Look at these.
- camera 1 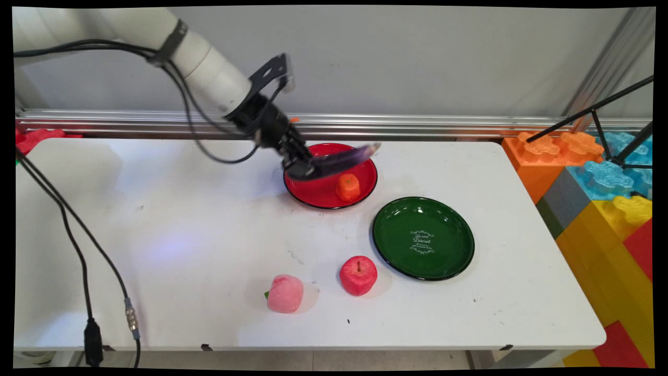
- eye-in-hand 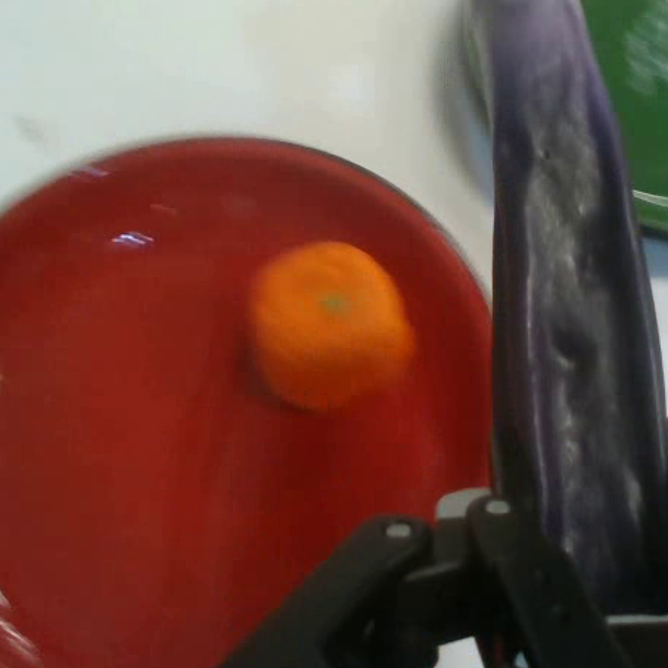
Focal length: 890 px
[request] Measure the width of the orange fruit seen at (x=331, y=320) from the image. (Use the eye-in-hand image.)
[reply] 60 mm
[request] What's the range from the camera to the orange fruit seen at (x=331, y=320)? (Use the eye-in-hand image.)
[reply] 332 mm
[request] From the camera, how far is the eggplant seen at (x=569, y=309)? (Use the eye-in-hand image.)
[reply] 169 mm
